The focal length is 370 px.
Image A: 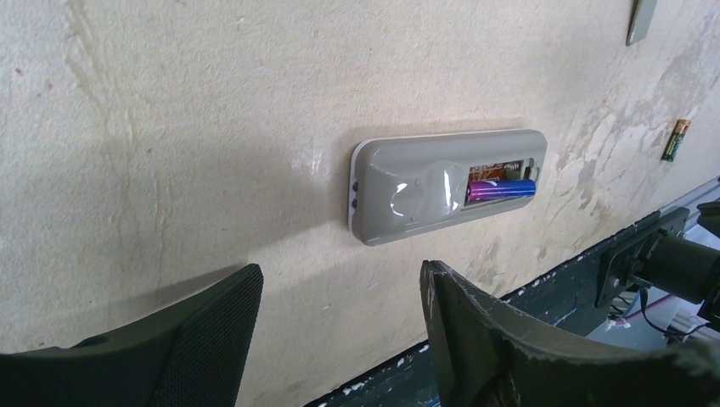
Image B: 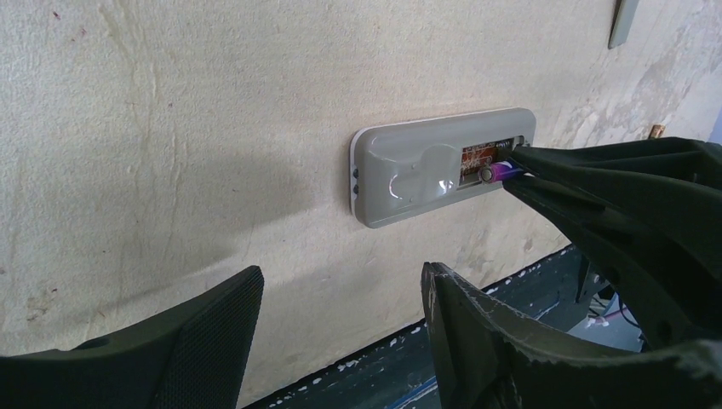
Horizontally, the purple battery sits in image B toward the right.
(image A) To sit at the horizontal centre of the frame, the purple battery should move left.
